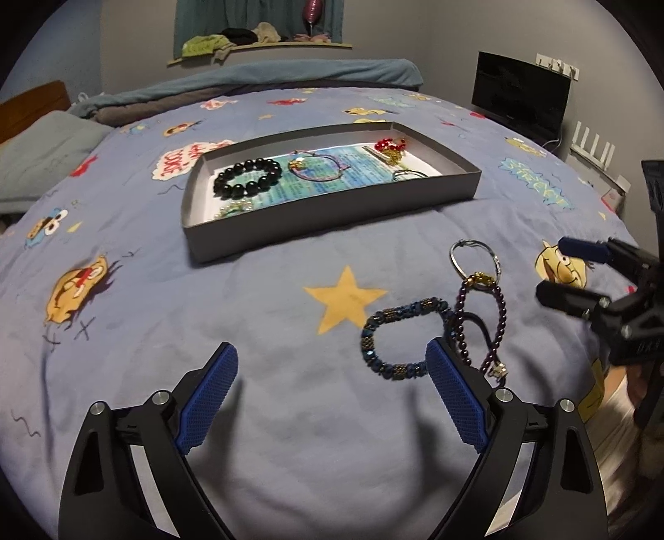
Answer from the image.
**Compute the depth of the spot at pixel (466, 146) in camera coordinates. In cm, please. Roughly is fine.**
40

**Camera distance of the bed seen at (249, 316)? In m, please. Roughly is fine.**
0.15

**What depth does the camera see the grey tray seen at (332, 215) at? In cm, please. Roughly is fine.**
20

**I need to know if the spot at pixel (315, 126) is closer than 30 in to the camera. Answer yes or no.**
yes

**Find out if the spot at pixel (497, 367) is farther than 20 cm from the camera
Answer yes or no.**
no

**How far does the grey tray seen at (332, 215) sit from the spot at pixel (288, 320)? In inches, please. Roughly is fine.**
4

